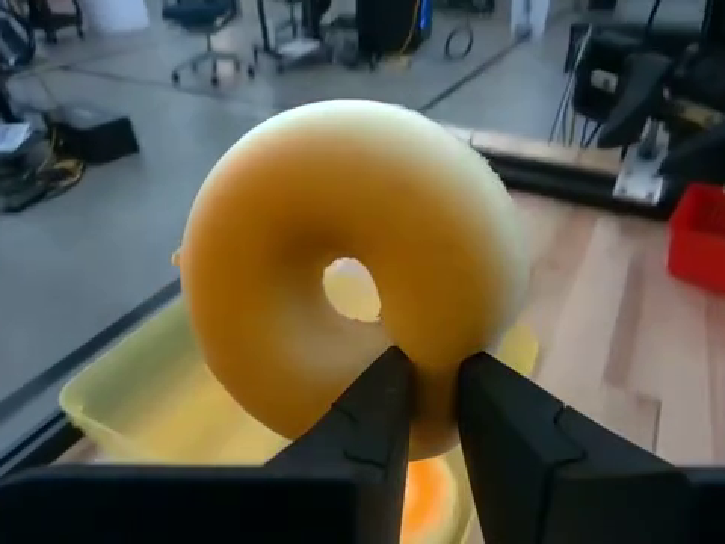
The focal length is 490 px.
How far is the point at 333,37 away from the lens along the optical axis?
473.3 centimetres

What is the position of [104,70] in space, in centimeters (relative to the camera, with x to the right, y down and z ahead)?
(-229.3, -180.0, 448.4)

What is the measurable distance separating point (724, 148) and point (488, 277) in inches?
11.00

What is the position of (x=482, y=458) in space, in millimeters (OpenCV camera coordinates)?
(20, 32, 81)

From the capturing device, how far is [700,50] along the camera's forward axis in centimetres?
31.8

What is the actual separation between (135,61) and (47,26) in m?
1.30

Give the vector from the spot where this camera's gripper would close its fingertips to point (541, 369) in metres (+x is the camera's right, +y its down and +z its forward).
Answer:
(0.126, 0.057, 0.271)

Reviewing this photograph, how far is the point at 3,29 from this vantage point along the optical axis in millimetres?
2716

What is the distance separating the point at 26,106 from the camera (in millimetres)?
3287

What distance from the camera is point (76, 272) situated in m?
2.07

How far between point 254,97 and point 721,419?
3.86 metres

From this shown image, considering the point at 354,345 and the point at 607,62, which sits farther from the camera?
the point at 607,62

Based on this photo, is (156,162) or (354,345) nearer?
(354,345)

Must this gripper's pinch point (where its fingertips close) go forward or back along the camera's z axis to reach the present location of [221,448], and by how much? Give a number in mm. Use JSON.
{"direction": "forward", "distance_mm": 227}

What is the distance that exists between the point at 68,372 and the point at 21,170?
5.952ft

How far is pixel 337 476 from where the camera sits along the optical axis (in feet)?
0.11

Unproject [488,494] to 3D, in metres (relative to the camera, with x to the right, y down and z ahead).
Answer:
(0.021, 0.037, 0.079)

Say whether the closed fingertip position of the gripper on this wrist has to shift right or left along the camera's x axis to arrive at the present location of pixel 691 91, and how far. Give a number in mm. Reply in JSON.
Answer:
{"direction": "right", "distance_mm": 206}

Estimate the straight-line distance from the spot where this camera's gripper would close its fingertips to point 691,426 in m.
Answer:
0.32

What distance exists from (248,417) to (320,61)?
464.8 cm

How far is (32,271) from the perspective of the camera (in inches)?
82.70

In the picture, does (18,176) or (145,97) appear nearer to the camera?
(18,176)

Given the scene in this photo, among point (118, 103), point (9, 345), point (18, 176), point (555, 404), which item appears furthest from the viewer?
point (118, 103)

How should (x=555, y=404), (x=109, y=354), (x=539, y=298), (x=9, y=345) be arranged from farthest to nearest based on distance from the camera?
(x=9, y=345), (x=539, y=298), (x=109, y=354), (x=555, y=404)

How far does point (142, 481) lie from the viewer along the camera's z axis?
3.5 cm

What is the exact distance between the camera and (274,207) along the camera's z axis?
0.300 feet

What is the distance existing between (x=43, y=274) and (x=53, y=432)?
2065mm
